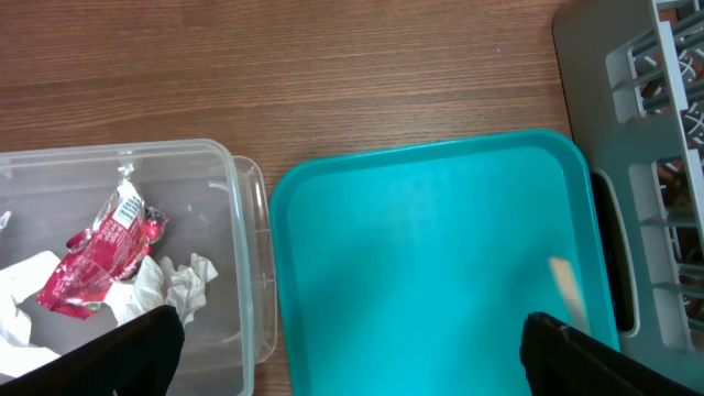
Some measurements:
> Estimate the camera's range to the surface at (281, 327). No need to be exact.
33 centimetres.
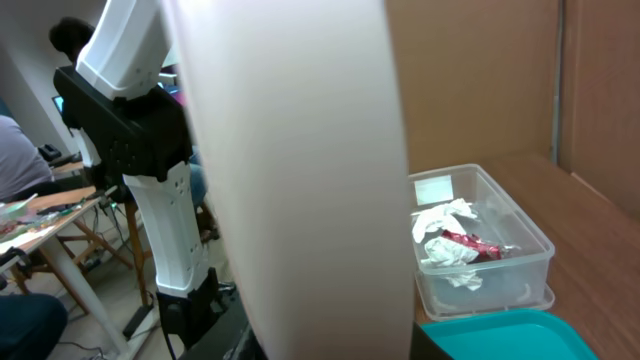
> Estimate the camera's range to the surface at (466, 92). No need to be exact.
86 centimetres.
